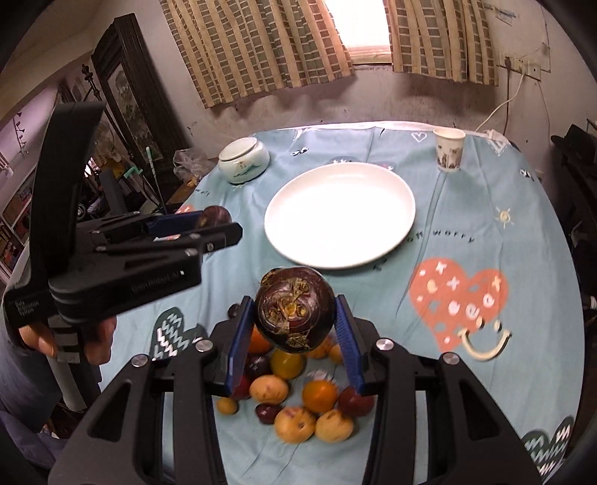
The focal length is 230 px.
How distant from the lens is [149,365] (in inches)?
2.39

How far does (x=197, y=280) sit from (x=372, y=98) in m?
1.14

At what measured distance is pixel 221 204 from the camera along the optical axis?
1.684 feet

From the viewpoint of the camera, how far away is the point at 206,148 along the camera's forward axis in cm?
151.1

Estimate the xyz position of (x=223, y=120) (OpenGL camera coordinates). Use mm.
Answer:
(-469, 800, -1280)

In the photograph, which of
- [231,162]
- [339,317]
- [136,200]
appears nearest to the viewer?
[339,317]

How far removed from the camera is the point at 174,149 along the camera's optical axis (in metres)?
1.40

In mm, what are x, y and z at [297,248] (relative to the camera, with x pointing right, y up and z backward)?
(3, -8, -367)

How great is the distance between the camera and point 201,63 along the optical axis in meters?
0.92

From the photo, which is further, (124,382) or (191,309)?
(191,309)

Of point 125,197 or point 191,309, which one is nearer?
point 191,309

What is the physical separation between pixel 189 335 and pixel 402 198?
0.41 meters

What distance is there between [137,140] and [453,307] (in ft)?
6.74

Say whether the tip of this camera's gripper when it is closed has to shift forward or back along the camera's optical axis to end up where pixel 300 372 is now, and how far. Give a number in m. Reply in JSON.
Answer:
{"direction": "forward", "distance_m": 0.120}

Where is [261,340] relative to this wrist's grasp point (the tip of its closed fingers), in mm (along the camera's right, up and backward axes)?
(-43, -81, -130)

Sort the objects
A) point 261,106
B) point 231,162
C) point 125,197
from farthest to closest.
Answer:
point 125,197 → point 261,106 → point 231,162

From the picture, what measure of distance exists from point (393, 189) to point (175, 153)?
1.19 meters

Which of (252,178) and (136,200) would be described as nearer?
(252,178)

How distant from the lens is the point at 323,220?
0.39 m

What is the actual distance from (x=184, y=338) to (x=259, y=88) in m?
1.19

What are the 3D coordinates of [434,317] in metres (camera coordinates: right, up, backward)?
(0.173, -0.092, -0.239)

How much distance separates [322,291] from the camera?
113mm

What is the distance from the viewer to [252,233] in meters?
0.43

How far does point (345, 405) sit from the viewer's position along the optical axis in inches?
7.40

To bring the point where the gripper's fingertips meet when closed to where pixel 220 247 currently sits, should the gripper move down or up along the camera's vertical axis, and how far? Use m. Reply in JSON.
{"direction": "up", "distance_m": 0.034}

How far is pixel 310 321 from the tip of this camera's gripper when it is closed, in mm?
25

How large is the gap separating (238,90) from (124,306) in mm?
1281
